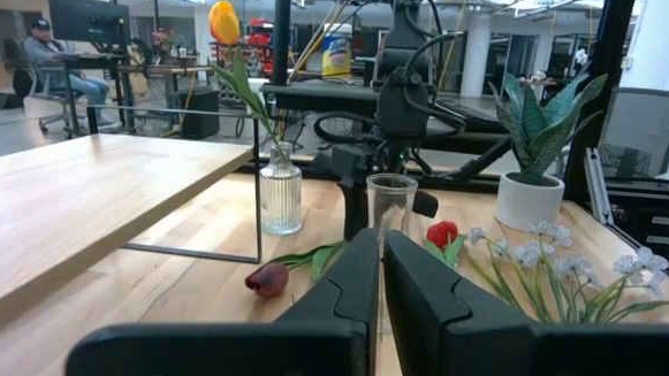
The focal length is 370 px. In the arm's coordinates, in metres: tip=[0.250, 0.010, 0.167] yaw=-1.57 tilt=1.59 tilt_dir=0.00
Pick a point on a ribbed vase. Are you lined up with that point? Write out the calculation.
Ribbed vase: pixel (282, 191)
Spot straight below the gripper: below the picture
Gap right in the picture: about -0.094 m
Gap up in the picture: about 0.383 m
Picture right, in the arm's axes = (cos(yaw), sin(yaw)) = (cos(-1.57), sin(-1.57)) = (0.001, -1.000)
Picture up, in the arm's axes = (-sin(yaw), cos(yaw)) = (1.000, 0.001)
Move = gap right * picture right + gap up * picture up = -0.094 * (0.001, -1.000) + 0.383 * (1.000, 0.001) = (0.383, 0.094) m
Target = tip + move = (0.250, 0.010) + (0.383, 0.094) = (0.633, 0.104) m
Length of the move = sqrt(0.383^2 + 0.094^2) = 0.394 m
Lined up (within 0.02 m)? 0.394 >= 0.02, so no
